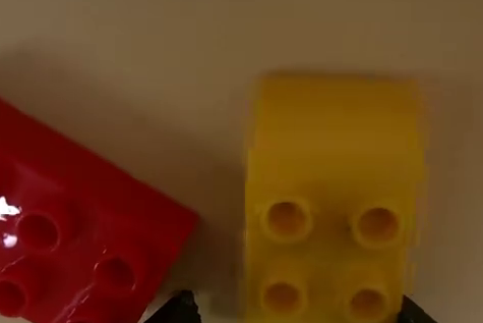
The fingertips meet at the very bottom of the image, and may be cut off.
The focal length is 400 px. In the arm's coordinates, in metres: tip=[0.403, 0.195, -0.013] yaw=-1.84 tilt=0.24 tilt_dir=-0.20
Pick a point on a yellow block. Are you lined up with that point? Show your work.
Yellow block: at (335, 179)
Spot straight below the gripper: (288, 313)
Offset right in the image ≈ 0.009 m
Offset up in the image ≈ 0.037 m
Image right, in the arm's axes = (cos(yaw), sin(yaw)) = (cos(-1.84), sin(-1.84)) = (-0.266, -0.964)
Image up, in the arm's axes = (-sin(yaw), cos(yaw)) = (0.964, -0.266)
Move = offset right × image right + offset up × image up = 0.009 × (-0.266, -0.964) + 0.037 × (0.964, -0.266) = (0.033, -0.019) m
New position = tip + move = (0.403, 0.195) + (0.033, -0.019) = (0.436, 0.176) m
Length of the move = √(0.033² + (-0.019)²) = 0.038 m
Lined up (within 0.02 m)? 0.038 ≥ 0.02, so no
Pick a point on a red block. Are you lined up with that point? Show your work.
Red block: at (68, 246)
Spot straight below the gripper: (288, 313)
Offset right in the image ≈ -0.044 m
Offset up in the image ≈ 0.022 m
Image right, in the arm's axes = (cos(yaw), sin(yaw)) = (cos(-1.84), sin(-1.84)) = (-0.266, -0.964)
Image up, in the arm's axes = (-sin(yaw), cos(yaw)) = (0.964, -0.266)
Move = offset right × image right + offset up × image up = -0.044 × (-0.266, -0.964) + 0.022 × (0.964, -0.266) = (0.033, 0.037) m
New position = tip + move = (0.403, 0.195) + (0.033, 0.037) = (0.436, 0.232) m
Length of the move = √(0.033² + 0.037²) = 0.050 m
Lined up (within 0.02 m)? 0.050 ≥ 0.02, so no
